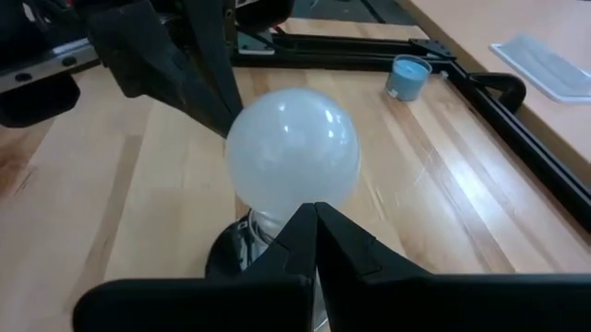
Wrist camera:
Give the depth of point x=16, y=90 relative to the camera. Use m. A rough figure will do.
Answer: 0.15 m.
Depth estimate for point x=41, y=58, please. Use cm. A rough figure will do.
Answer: 14 cm.
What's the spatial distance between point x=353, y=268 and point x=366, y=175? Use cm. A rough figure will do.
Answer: 25 cm.
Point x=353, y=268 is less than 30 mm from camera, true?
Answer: No.
